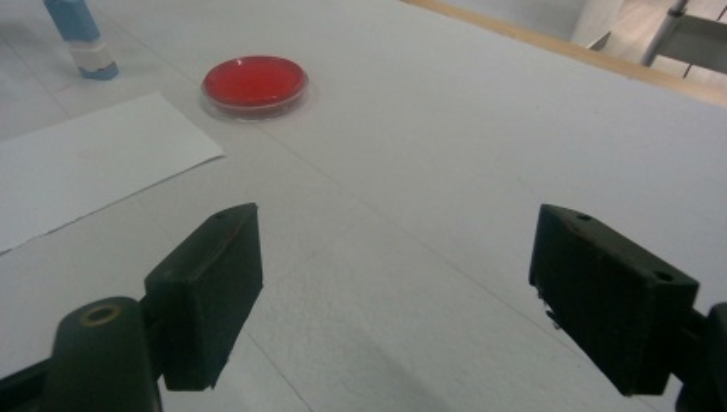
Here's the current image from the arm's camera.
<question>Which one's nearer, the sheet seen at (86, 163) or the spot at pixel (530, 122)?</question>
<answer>the sheet seen at (86, 163)</answer>
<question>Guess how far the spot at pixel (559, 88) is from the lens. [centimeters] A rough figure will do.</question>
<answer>32cm</answer>
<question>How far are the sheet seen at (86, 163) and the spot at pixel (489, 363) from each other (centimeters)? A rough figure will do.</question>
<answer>25cm</answer>
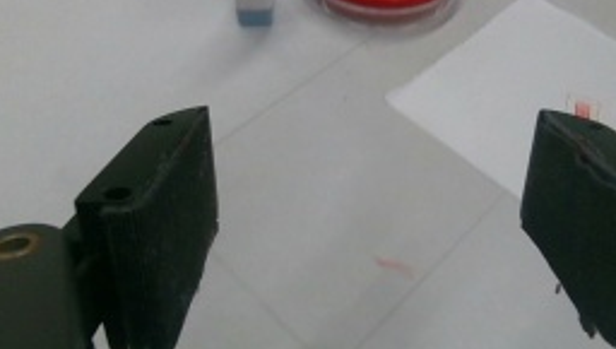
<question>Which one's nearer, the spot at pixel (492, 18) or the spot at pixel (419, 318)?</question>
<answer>the spot at pixel (419, 318)</answer>
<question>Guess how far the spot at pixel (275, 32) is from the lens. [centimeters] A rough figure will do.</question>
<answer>24cm</answer>
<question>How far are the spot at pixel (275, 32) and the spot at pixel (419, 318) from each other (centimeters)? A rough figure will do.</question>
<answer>14cm</answer>
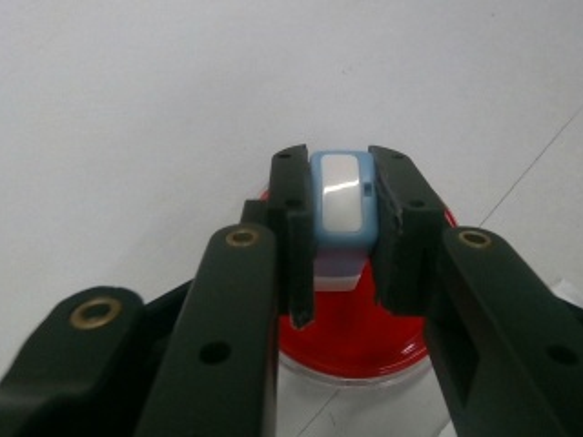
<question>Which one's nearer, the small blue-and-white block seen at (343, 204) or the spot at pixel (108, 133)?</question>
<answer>the small blue-and-white block seen at (343, 204)</answer>
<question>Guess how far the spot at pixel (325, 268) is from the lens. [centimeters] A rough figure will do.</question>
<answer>11cm</answer>
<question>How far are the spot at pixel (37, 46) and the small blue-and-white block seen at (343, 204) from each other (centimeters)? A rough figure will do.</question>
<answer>17cm</answer>
